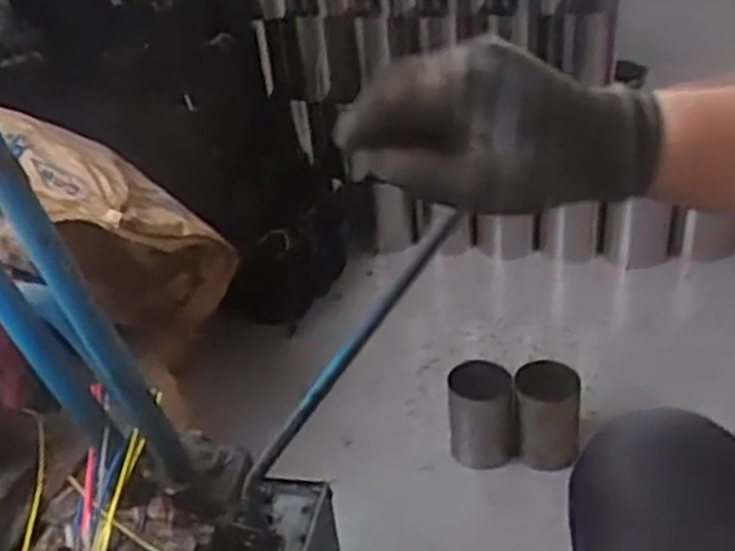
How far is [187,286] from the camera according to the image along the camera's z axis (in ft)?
4.06

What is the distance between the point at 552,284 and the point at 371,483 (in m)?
0.56

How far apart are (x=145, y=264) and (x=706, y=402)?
0.86 m

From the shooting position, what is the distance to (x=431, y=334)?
147.2 cm

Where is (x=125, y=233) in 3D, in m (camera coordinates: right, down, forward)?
(-0.303, -0.052, 1.098)

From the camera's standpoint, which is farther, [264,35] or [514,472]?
[264,35]

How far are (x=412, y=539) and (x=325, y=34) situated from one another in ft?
3.02

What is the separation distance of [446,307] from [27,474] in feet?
2.74

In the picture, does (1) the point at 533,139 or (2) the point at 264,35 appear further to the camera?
(2) the point at 264,35

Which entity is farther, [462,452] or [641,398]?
[641,398]

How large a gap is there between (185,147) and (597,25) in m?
0.72

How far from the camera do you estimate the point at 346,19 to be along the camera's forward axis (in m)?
1.57

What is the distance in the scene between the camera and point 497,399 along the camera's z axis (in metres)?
1.21

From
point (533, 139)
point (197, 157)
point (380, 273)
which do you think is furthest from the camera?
point (380, 273)

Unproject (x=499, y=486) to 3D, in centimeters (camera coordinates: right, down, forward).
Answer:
(18.2, 29.3, 122.9)

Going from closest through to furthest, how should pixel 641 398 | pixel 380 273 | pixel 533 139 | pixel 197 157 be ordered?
pixel 533 139 < pixel 641 398 < pixel 197 157 < pixel 380 273

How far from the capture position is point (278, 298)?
1.54 meters

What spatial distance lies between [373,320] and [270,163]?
1082 mm

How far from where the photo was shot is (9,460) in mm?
812

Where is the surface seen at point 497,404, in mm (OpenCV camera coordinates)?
(178, 176, 1209)

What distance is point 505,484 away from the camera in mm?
1229

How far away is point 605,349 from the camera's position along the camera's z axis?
1420mm

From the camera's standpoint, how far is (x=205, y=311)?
130.9 cm
